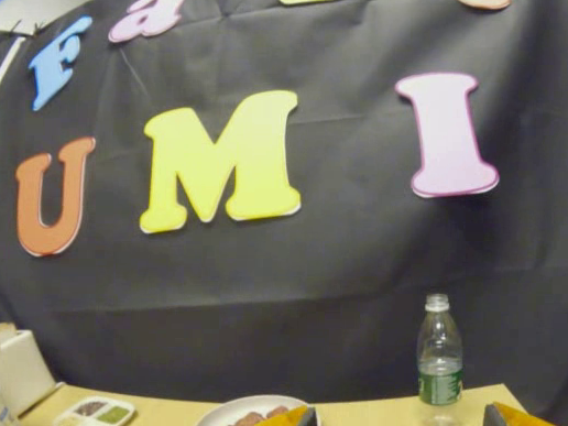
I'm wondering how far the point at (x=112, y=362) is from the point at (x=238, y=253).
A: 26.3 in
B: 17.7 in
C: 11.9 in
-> B: 17.7 in
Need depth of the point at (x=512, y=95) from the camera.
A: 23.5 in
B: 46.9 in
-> A: 23.5 in
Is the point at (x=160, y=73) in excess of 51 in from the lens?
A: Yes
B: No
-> B: No
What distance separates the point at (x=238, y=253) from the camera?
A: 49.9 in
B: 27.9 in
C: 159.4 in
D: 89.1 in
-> B: 27.9 in
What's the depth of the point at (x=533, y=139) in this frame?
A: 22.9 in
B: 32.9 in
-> A: 22.9 in
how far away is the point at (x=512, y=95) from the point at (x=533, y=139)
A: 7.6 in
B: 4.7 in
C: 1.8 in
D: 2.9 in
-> B: 4.7 in
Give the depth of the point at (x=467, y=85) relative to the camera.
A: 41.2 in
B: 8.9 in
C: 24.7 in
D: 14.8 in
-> C: 24.7 in
